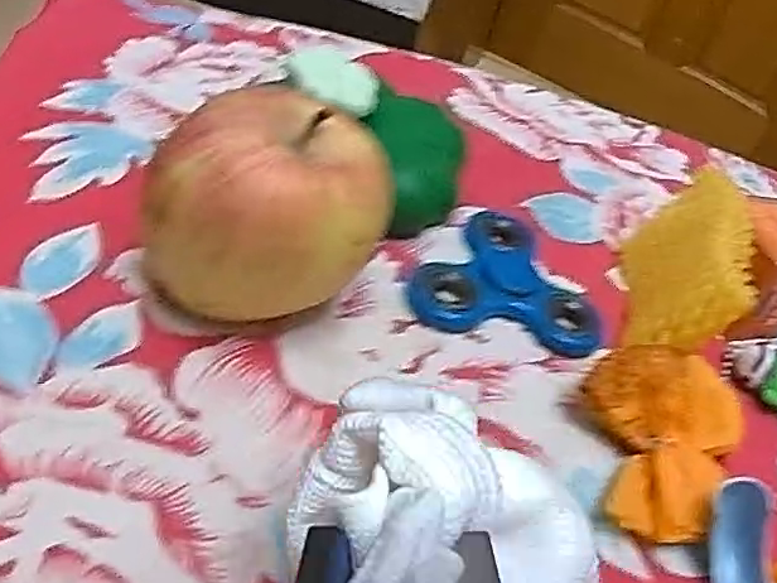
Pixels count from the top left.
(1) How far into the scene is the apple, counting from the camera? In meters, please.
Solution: 0.198 metres.
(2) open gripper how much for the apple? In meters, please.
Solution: My estimate is 0.073 metres.
